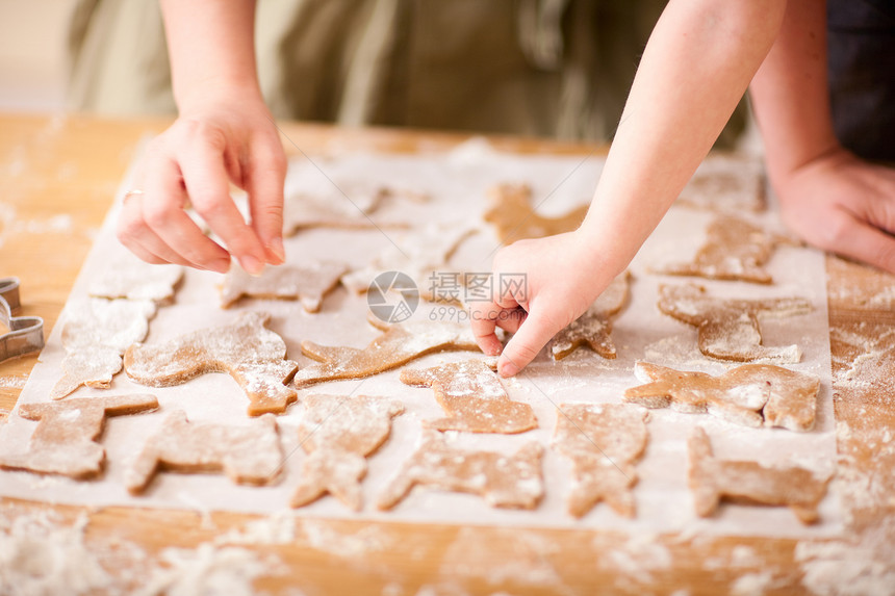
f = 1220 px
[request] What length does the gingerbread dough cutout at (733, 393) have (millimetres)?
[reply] 88
